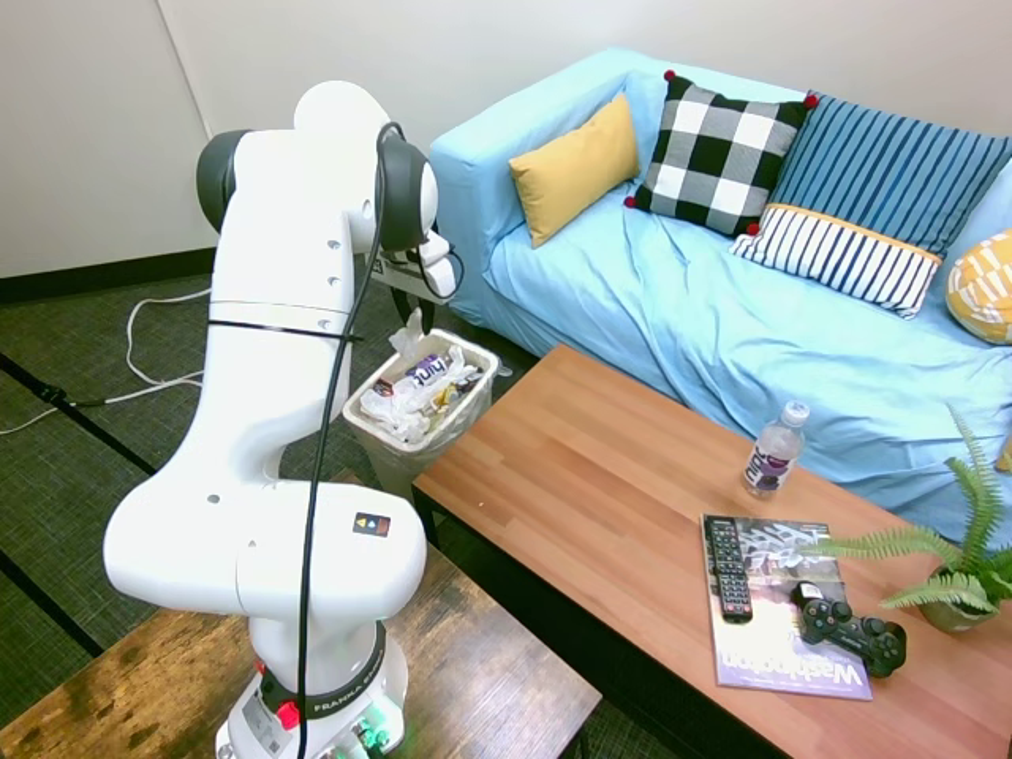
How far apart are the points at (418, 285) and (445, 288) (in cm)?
5.9
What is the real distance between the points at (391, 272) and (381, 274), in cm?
3.2
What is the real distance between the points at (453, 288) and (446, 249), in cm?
7.1
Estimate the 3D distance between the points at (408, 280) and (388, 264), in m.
0.055
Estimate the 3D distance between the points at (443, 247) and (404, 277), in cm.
10.7
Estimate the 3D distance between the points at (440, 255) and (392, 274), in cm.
12.8
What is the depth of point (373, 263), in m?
1.162
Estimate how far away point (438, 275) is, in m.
1.064
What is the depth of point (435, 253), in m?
1.052
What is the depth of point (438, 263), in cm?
106.8
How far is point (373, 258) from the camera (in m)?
1.155
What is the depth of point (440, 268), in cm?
106.6
